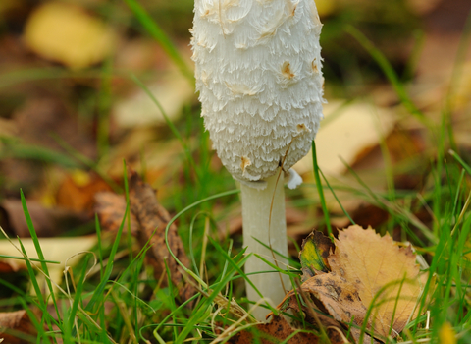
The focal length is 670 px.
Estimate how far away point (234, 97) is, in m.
0.20
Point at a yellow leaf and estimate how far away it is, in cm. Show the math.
Position in the image: (379, 276)
Edge pixels: (348, 227), (406, 323)
Apparent size = √((406 − 348)² + (323 − 227)²) = 112 px
True size ≈ 3.5 cm
Depth = focal length × true size ÷ apparent size = 670 × 3.5 ÷ 112 = 20.9 cm
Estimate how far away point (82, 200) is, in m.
0.33
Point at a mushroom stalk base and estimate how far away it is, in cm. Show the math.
Position in the image: (266, 237)
Edge pixels: (264, 319), (266, 180)
Apparent size = √((266 − 264)² + (319 − 180)²) = 139 px
True size ≈ 4.7 cm
Depth = focal length × true size ÷ apparent size = 670 × 4.7 ÷ 139 = 22.7 cm
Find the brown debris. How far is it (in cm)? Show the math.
Position in the image: (147, 230)
Edge pixels: (111, 193), (193, 293)
Apparent size = √((193 − 111)² + (293 − 193)²) = 129 px
True size ≈ 4.9 cm
Depth = focal length × true size ÷ apparent size = 670 × 4.9 ÷ 129 = 25.4 cm
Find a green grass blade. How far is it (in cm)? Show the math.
Position in the image: (38, 250)
Edge pixels: (20, 190), (60, 317)
Apparent size = √((60 − 20)² + (317 − 190)²) = 133 px
True size ≈ 3.9 cm
Depth = focal length × true size ÷ apparent size = 670 × 3.9 ÷ 133 = 19.6 cm
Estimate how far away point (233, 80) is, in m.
0.19
